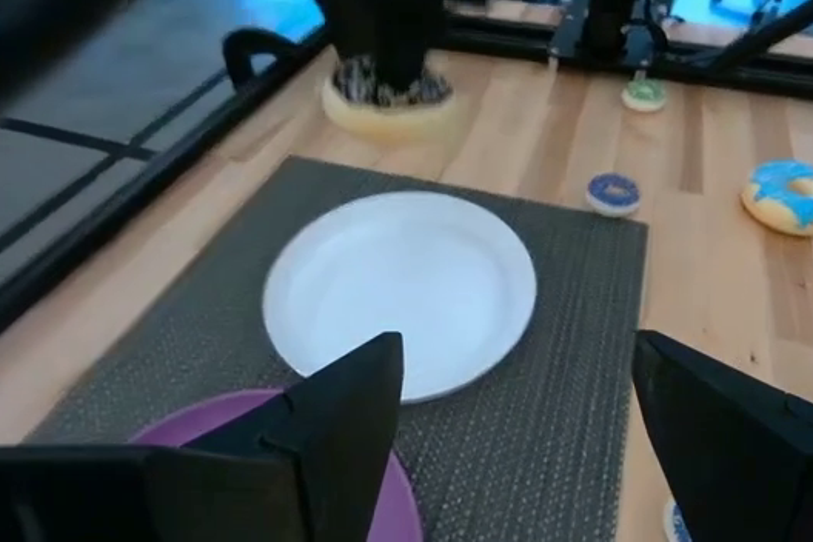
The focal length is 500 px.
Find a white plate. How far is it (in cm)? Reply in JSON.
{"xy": [408, 264], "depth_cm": 40.2}
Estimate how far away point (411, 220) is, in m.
0.430
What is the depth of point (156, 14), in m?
2.687
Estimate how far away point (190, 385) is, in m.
0.330
